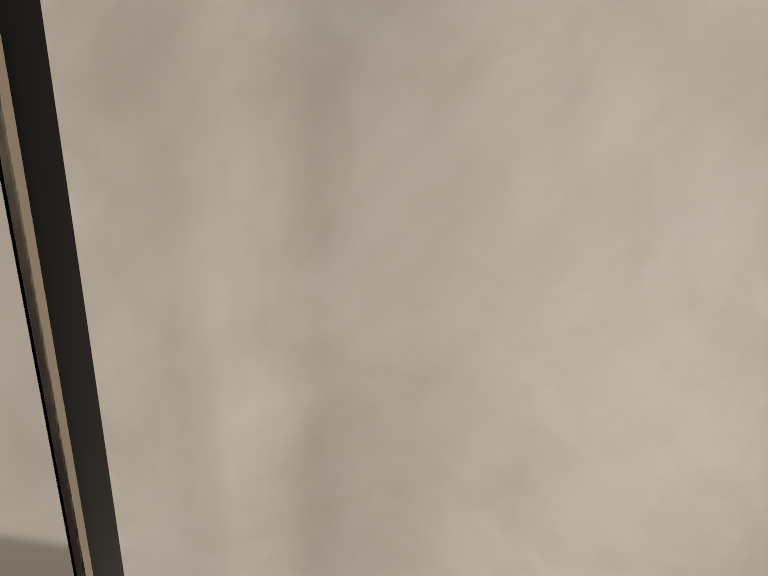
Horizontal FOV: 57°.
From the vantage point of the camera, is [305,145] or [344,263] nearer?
[305,145]

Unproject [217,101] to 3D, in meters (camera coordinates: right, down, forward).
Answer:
(-0.271, -0.303, 1.142)

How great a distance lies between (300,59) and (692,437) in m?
1.01

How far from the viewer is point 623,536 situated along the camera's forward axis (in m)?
1.47

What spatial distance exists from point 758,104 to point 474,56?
451 mm

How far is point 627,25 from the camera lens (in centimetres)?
106.1

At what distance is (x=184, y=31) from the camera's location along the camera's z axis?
1100 millimetres

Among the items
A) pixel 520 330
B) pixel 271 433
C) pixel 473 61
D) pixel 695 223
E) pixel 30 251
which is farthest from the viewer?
pixel 271 433

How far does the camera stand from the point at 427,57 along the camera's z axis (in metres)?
1.10

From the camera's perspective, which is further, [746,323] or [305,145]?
[746,323]

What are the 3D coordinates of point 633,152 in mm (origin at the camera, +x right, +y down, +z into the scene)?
(405, -220, 1139)

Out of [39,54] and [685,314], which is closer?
[39,54]

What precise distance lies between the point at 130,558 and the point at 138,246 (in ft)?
2.51

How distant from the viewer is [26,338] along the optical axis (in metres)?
0.49

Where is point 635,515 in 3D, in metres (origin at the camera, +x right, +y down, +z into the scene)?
(0.518, 0.469, 1.446)

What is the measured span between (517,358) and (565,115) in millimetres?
450

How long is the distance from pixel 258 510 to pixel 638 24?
46.20 inches

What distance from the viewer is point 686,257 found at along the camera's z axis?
3.964 feet

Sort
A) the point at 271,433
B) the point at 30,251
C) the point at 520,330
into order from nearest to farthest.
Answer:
the point at 30,251, the point at 520,330, the point at 271,433

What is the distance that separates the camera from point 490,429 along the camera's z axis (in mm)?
1378

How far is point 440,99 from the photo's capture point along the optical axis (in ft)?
3.68

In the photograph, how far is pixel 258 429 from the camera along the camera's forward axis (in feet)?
4.62

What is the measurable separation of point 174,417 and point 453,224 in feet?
2.25
